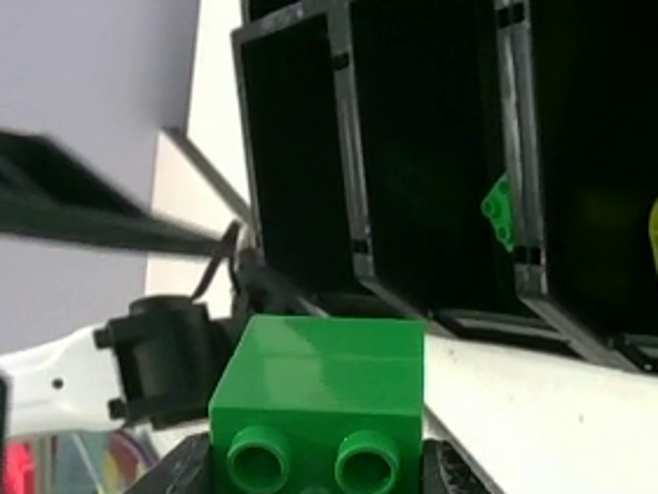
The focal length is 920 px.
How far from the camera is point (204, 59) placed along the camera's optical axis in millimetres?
800

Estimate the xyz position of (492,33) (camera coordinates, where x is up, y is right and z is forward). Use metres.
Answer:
(0.104, 0.081, 0.461)

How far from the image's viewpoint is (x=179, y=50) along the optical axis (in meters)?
0.85

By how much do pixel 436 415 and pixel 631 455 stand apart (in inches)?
6.01

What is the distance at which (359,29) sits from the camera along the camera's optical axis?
1.446 feet

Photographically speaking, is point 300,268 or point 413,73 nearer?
point 413,73

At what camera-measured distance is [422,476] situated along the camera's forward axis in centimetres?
13.5

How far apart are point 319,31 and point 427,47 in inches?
2.81

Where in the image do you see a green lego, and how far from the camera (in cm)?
[319, 453], 14.4 cm

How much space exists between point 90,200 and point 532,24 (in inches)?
7.41

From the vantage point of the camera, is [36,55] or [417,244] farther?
[36,55]

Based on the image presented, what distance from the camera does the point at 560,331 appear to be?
371 millimetres

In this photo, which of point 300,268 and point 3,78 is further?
point 3,78

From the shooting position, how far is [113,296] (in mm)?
958

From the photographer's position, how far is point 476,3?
1.519 feet

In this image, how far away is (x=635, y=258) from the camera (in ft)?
1.22

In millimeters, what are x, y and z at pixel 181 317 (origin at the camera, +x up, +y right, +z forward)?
(-47, -98, 614)

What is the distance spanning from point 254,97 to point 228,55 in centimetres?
23.0
